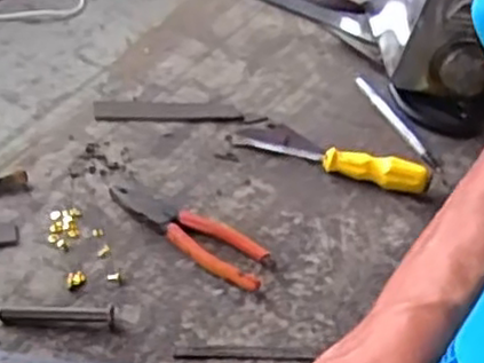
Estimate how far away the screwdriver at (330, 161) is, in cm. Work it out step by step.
Edge pixels: (233, 142), (430, 181)
True size parallel to the image plane ≈ 20.1 cm
Size in pixels = √((430 - 233)² + (181 - 142)²) = 201 px
Focal length ≈ 780 px
Distance from the camera = focal length × true size / size in pixels = 780 × 20.1 / 201 = 78.0 cm
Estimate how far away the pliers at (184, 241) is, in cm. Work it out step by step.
Edge pixels: (110, 186), (267, 264)
True size parallel to the image plane ≈ 16.0 cm
Size in pixels = √((267 - 110)² + (264 - 186)²) = 175 px
Distance from the camera = focal length × true size / size in pixels = 780 × 16.0 / 175 = 71.3 cm
